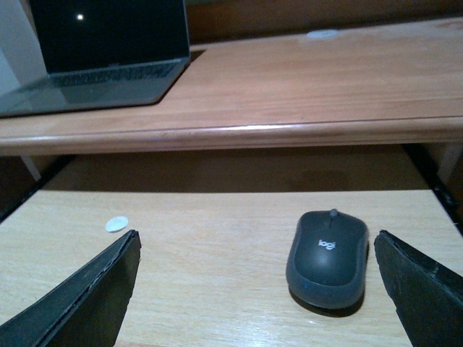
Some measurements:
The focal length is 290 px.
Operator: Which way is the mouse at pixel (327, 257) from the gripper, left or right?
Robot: Right
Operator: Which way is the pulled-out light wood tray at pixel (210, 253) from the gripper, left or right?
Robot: Left
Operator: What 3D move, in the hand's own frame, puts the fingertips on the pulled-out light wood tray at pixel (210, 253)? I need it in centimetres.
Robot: Left 2.8 centimetres; down 12.9 centimetres; forward 12.3 centimetres
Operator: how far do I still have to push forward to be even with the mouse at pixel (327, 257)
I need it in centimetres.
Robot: 7.5 centimetres
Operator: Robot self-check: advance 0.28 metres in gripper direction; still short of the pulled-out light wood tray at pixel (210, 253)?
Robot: No
